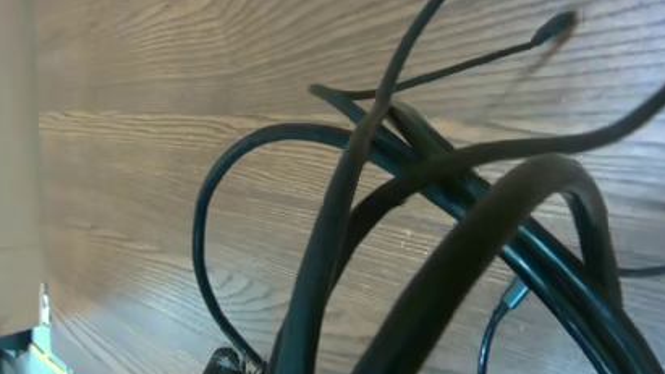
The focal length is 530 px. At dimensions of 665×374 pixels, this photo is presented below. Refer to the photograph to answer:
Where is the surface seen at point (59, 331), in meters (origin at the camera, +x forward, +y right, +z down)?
(0.860, -0.474, 0.251)

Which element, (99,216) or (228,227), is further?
(99,216)

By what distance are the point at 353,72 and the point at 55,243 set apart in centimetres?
65.6

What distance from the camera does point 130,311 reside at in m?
0.689

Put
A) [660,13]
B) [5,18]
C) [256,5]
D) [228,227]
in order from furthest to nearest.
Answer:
[5,18], [228,227], [256,5], [660,13]

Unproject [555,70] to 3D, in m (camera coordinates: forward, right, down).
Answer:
(0.327, 0.130, -0.069)

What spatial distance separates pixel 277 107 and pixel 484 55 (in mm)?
190

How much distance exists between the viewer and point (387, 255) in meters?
0.415

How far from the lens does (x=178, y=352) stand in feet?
2.034

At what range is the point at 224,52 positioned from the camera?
1.682 ft

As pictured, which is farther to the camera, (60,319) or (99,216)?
(60,319)

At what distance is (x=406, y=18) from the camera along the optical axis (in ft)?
1.259

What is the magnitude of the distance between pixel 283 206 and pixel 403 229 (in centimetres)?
12.6

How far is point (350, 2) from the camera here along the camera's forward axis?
1.352 ft

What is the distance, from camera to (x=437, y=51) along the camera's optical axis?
37.2cm

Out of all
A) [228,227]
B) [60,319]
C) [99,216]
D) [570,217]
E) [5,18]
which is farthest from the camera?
[60,319]

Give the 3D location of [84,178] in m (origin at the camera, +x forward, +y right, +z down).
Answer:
(0.737, -0.366, -0.012)

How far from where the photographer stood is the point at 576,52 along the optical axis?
319 mm

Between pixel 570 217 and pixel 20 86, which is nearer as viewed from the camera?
pixel 570 217

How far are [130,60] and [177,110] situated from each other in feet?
0.392

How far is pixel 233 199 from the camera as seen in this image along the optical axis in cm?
52.4
